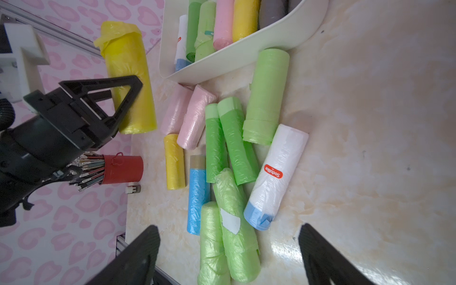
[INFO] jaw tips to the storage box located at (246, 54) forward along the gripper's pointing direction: 0.240m
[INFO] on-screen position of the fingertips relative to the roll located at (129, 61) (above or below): below
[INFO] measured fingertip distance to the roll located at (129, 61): 0.224m
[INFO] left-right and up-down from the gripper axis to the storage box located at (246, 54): right: 0.032m / up: 0.093m
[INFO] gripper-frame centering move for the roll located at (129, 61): left: 0.127m / up: 0.084m
